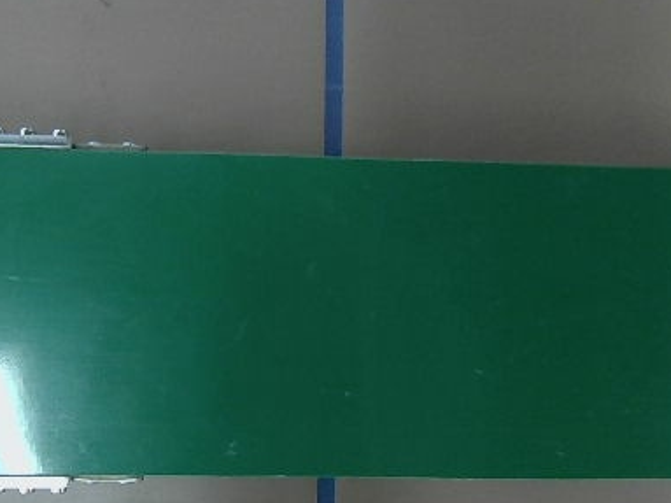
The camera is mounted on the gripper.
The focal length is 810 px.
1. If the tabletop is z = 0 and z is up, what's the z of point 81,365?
70 mm
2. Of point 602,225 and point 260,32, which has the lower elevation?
point 260,32
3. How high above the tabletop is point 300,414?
71 mm
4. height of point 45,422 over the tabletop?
71 mm
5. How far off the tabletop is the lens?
447 mm
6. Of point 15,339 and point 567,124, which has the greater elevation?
point 15,339
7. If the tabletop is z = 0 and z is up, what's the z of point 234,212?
69 mm
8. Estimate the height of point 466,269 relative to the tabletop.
69 mm
